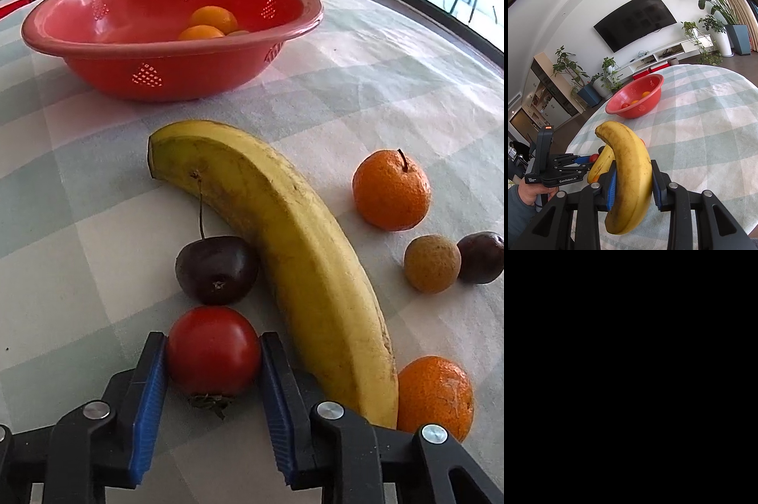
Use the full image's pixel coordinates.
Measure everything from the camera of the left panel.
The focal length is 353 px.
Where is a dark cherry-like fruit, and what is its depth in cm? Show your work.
Pixel: (218, 270)
Endpoints: (175, 264), (258, 276)
Apparent size = sqrt((258 - 175)^2 + (276 - 264)^2) = 84 px
Actual size ≈ 3.0 cm
Depth = focal length * actual size / apparent size = 353 * 3.0 / 84 = 12.6 cm
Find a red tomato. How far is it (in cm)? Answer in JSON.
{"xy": [214, 360], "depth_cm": 10.2}
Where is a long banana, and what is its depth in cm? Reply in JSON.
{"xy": [280, 255], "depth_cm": 12.0}
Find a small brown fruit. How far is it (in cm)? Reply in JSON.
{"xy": [431, 265], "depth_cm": 12.7}
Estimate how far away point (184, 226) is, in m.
0.15
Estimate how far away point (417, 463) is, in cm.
6.0
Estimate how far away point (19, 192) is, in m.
0.17
